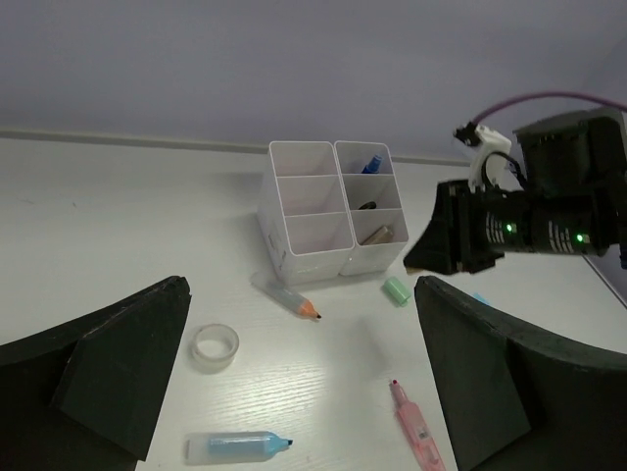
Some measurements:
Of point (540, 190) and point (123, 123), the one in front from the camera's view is point (540, 190).
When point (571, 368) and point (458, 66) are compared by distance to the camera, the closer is point (571, 368).
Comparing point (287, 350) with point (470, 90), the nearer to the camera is point (287, 350).
